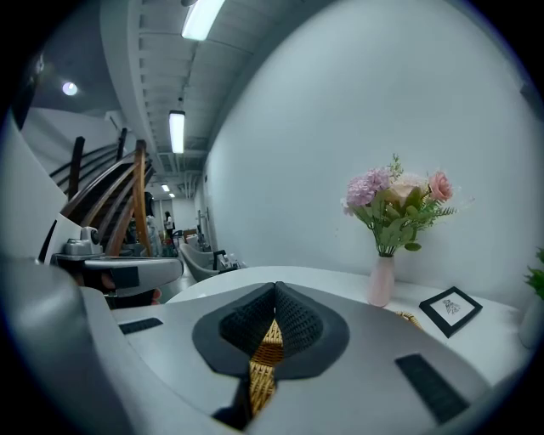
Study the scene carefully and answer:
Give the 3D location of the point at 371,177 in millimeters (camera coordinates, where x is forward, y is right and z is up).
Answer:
(186, 166, 70)

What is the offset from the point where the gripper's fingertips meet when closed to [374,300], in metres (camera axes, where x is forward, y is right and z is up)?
(0.124, 0.245, -0.143)

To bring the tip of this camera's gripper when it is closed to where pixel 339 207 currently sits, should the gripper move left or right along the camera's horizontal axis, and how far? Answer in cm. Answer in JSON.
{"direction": "right", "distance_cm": 24.5}

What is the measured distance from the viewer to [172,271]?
116 mm

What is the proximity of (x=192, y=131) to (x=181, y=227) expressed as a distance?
301.9 centimetres

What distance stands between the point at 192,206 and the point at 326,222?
15.218 feet

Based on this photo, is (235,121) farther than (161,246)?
No

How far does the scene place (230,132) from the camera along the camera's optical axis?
1288 millimetres

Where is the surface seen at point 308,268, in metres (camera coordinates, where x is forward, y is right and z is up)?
(0.475, 0.131, -0.197)

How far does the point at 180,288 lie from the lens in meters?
1.532

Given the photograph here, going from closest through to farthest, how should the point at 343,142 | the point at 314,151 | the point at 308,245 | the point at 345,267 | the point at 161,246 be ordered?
the point at 343,142, the point at 345,267, the point at 314,151, the point at 308,245, the point at 161,246

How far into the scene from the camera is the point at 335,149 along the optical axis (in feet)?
1.376

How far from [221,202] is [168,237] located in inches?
110.93

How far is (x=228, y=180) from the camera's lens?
1.432m

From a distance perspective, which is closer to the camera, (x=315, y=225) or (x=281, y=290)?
(x=281, y=290)

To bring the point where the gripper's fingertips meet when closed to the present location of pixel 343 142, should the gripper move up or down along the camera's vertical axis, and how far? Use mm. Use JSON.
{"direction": "up", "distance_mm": 325}

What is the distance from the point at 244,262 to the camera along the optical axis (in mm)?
1279

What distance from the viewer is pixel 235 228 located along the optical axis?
138.3cm

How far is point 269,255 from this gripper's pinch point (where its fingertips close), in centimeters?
77.4

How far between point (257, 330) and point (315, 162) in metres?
0.554

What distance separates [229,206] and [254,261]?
2.383 feet

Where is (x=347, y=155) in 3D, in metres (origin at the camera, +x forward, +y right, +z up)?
(0.389, 0.253, 0.218)

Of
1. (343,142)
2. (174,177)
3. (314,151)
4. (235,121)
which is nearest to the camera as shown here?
(343,142)

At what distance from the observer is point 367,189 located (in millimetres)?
190

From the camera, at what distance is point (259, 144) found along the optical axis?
2.703 feet

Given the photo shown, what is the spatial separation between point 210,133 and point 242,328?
322.5cm

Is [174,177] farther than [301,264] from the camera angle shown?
Yes
